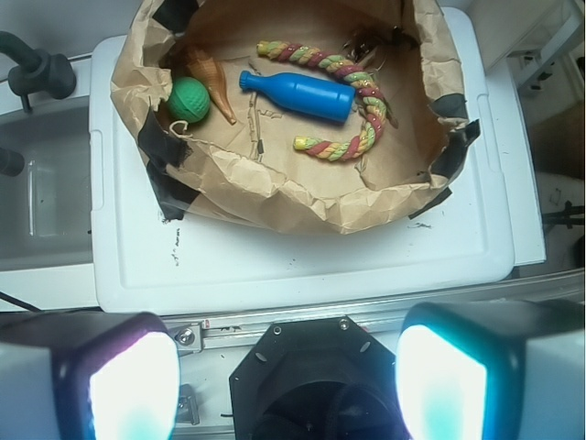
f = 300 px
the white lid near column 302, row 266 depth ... 11.6 in
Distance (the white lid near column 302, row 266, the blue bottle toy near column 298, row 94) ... 6.5 in
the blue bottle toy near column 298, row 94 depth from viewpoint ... 11.4 in
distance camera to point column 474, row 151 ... 11.8 in
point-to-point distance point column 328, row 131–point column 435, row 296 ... 7.7 in
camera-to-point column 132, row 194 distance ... 11.9 in
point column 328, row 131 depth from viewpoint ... 12.0 in
